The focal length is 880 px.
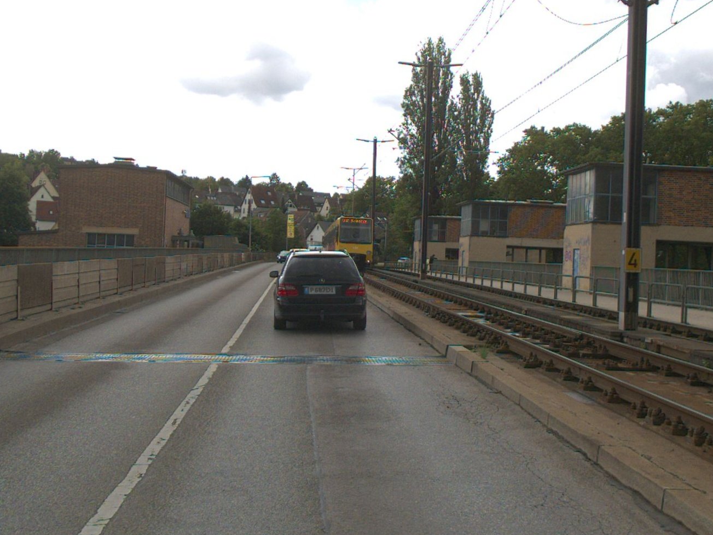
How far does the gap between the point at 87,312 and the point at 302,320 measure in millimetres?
5012

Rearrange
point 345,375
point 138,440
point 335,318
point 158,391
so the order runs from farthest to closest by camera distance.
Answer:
point 335,318, point 345,375, point 158,391, point 138,440

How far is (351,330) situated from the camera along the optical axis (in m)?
16.7

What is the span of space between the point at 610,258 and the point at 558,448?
1309 inches

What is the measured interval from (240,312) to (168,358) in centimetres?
893

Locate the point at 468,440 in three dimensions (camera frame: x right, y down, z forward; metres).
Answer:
(0.88, 1.30, 7.03)

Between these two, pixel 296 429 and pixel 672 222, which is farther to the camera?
pixel 672 222

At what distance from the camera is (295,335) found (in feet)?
51.6

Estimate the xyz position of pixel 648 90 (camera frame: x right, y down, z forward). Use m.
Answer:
(4.98, -2.88, 15.15)

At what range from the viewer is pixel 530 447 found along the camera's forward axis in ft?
22.5

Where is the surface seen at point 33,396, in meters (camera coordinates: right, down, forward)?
(-3.18, 1.21, 8.65)

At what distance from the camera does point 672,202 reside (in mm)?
38738

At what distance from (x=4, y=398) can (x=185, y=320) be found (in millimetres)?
9878

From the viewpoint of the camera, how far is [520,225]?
6599 cm

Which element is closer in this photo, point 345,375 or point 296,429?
point 296,429

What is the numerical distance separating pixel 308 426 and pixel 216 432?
0.80 metres

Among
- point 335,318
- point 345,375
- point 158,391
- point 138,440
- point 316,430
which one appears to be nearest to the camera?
point 138,440

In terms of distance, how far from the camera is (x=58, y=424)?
7.32 m

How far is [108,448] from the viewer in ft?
21.4

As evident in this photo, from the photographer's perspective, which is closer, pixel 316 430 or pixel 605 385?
pixel 316 430

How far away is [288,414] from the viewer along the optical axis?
26.5ft

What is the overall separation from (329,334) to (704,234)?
2785 centimetres

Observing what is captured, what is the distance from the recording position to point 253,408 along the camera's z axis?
8416mm
